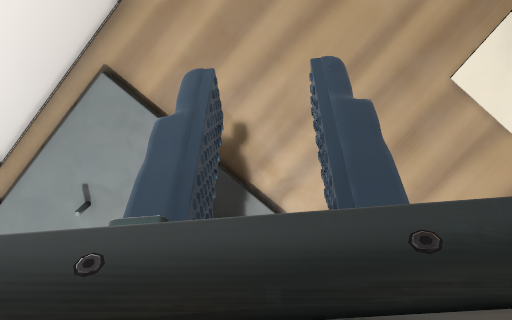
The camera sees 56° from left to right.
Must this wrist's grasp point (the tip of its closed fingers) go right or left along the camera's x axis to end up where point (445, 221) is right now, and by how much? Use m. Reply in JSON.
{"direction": "right", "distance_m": 0.026}

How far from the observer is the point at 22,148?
18.50 inches

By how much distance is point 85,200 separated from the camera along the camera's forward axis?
0.469m

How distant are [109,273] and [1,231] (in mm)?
468

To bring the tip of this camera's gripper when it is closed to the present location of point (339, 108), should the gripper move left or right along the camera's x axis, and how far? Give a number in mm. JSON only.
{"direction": "right", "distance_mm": 19}

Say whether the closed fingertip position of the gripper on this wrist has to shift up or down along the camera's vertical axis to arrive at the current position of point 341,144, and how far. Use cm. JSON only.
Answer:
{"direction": "down", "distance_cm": 2.0}

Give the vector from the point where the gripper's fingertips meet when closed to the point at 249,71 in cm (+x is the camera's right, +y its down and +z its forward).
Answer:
(-0.9, -5.9, 28.9)

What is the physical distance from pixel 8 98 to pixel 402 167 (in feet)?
1.156

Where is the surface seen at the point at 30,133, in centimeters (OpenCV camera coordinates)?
(-21.6, -2.5, 46.6)

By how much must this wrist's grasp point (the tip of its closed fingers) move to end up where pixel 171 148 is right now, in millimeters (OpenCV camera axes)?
(-24, 21, -42)

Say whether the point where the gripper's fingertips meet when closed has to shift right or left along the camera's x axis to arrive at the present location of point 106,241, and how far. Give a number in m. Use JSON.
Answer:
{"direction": "left", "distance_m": 0.027}

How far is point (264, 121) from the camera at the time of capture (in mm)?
462

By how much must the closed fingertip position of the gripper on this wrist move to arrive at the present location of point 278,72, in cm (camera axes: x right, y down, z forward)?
(1.8, -5.8, 28.9)

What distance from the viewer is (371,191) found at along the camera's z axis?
9.9cm

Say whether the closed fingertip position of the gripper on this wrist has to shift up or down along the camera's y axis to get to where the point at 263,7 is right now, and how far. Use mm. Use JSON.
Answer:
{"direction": "up", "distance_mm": 114}

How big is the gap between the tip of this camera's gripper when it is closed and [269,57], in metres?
0.295

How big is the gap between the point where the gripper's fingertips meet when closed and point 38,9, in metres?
0.224

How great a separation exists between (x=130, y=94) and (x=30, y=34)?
0.123m

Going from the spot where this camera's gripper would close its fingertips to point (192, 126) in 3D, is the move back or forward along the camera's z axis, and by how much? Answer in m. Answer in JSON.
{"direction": "back", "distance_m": 0.033}

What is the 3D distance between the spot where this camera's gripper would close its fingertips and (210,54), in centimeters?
29.9
